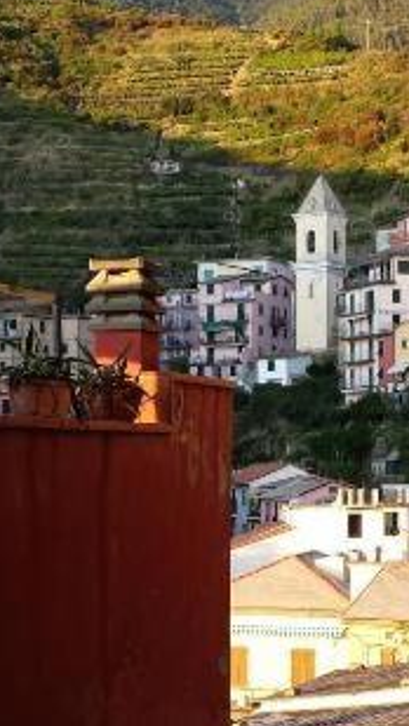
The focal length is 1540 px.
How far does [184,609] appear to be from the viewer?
781cm

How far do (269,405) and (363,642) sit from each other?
35320mm

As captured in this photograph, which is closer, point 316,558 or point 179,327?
point 316,558

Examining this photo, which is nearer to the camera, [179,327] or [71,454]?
[71,454]

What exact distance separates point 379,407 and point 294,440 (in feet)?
12.3

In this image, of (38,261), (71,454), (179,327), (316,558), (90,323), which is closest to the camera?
(71,454)

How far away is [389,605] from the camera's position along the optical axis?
34.2 metres

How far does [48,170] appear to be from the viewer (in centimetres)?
7540

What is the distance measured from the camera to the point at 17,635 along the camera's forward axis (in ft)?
19.3

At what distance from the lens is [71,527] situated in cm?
648

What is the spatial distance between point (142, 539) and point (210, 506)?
3.46 feet

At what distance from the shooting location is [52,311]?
306 inches

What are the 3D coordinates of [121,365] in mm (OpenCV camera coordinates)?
(-405, 13, 7530)

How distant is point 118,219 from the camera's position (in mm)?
72686

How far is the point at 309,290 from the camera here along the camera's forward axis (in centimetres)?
7983

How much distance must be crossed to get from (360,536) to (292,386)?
29.3 m

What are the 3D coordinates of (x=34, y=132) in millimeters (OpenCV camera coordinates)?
(-8604, -11618, 79208)

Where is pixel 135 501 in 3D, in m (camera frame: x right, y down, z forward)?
(-0.32, 0.65, 7.18)

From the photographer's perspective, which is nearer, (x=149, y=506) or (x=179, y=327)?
(x=149, y=506)

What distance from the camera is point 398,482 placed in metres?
53.6

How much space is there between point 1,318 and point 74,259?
57401 mm

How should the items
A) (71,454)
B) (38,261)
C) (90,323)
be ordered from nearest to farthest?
(71,454), (90,323), (38,261)

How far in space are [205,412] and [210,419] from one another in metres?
0.09
